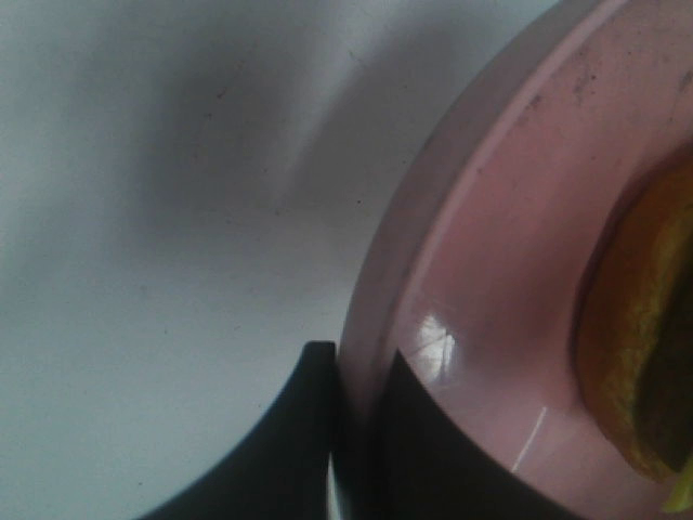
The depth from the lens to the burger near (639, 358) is 5 inches.
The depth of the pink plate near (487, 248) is 5 inches.
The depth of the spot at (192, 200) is 8 inches.
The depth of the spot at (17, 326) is 7 inches.
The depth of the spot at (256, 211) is 8 inches.
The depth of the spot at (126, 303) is 7 inches.
